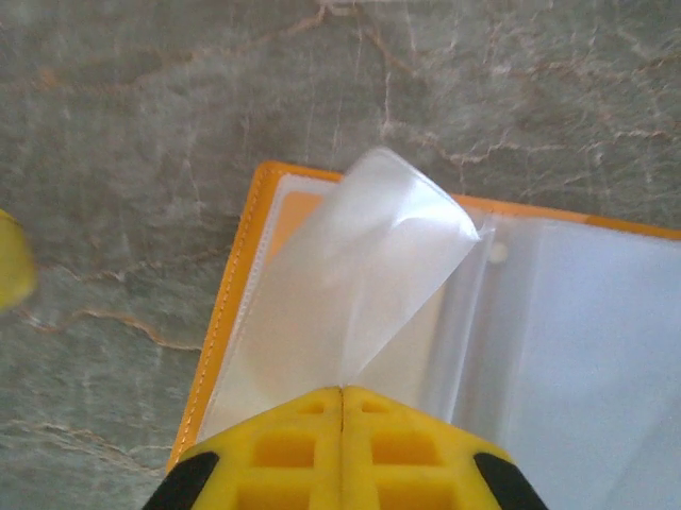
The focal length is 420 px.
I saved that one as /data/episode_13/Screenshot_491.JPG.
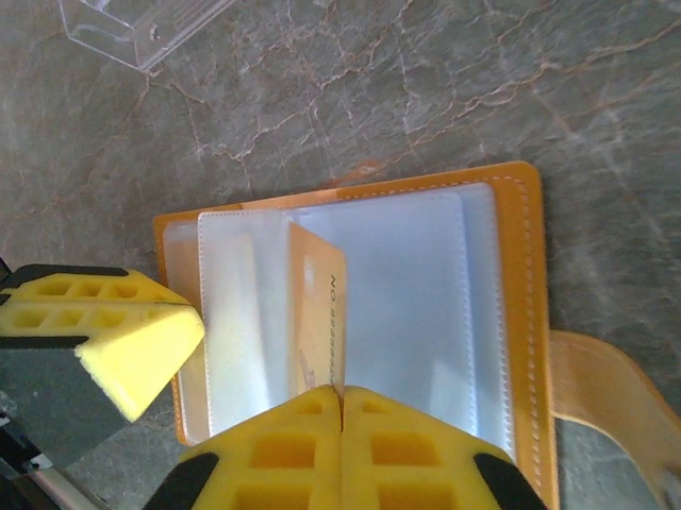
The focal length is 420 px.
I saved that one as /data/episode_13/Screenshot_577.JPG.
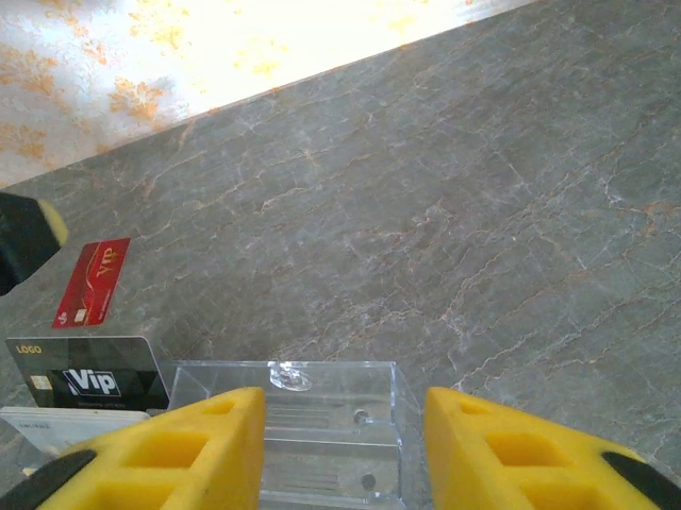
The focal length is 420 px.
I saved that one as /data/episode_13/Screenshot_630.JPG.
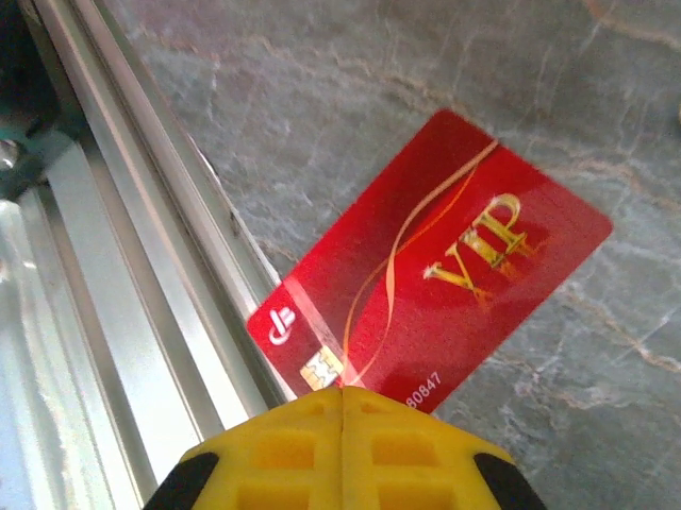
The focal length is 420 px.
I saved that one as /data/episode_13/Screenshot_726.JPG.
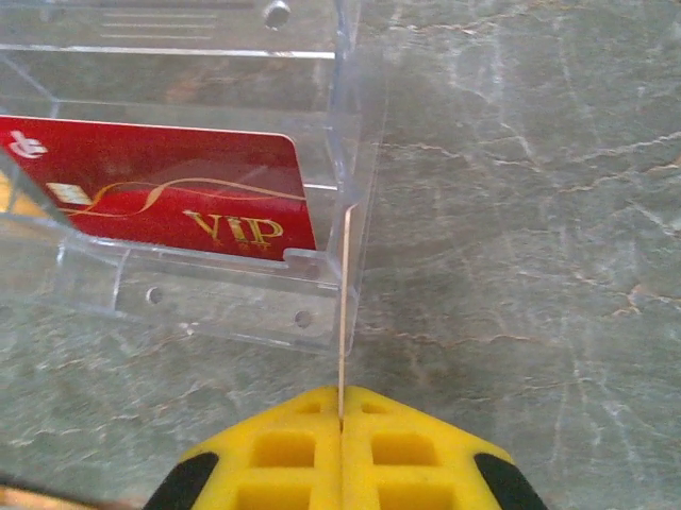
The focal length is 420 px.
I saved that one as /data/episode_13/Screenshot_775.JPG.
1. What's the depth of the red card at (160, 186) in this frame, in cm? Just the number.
11.0
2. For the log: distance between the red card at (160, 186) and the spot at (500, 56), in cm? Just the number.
13.1
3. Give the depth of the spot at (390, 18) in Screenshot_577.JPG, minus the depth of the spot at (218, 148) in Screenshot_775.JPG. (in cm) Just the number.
2.4
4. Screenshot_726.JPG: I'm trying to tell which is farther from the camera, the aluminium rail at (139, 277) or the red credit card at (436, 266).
aluminium rail
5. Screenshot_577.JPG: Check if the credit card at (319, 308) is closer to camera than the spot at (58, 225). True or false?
True.
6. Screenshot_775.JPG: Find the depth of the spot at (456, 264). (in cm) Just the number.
14.9
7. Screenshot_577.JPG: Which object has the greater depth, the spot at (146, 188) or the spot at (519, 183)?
spot at (146, 188)
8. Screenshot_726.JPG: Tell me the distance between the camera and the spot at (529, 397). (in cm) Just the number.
9.3
